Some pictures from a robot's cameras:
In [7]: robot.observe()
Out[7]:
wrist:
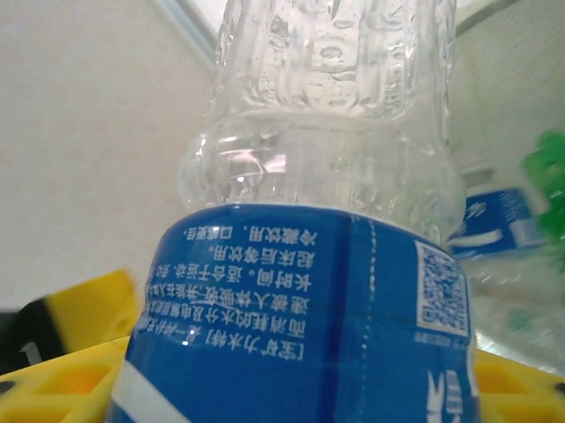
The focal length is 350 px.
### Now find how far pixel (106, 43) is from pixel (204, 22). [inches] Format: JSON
{"result_in": 7.8}

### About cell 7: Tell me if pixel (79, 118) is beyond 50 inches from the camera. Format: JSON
{"result": false}

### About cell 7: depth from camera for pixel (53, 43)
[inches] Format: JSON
{"result_in": 21.3}

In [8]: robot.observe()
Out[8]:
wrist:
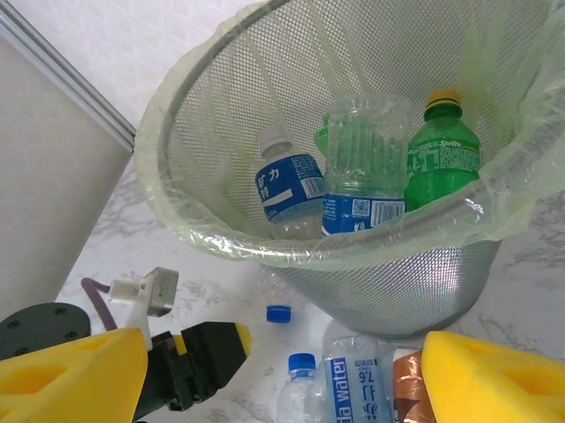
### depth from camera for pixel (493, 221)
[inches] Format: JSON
{"result_in": 5.6}

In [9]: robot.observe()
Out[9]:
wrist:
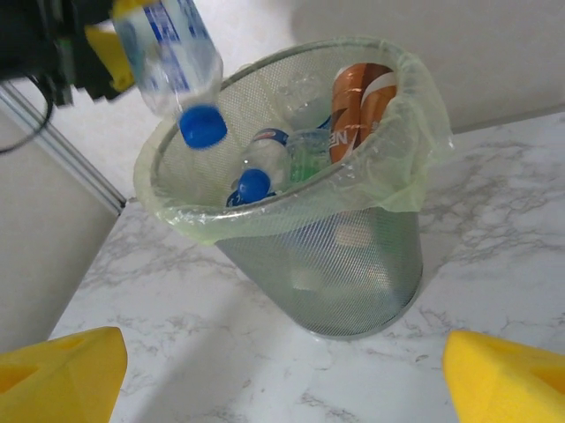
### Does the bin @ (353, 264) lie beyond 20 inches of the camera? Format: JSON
{"result": false}

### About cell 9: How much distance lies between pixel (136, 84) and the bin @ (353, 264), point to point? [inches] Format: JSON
{"result_in": 9.3}

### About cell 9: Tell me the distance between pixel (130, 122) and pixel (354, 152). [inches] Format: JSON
{"result_in": 26.0}

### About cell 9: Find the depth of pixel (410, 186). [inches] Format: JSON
{"result_in": 11.3}

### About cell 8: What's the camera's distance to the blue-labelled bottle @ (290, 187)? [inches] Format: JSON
{"result_in": 12.1}

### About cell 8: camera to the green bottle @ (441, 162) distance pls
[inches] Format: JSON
{"result_in": 10.6}

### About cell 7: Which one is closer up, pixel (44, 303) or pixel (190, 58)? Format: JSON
{"result": "pixel (44, 303)"}

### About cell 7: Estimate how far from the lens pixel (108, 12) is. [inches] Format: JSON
{"result_in": 23.5}

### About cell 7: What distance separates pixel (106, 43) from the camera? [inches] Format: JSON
{"result_in": 23.6}

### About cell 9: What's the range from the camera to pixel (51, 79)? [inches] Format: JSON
{"result_in": 9.2}

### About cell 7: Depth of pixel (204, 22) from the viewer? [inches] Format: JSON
{"result_in": 27.3}

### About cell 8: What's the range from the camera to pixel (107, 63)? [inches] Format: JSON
{"result_in": 26.9}

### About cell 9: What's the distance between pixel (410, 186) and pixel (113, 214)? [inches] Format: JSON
{"result_in": 35.1}

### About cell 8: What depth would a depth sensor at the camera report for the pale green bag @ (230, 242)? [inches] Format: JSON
{"result_in": 6.9}

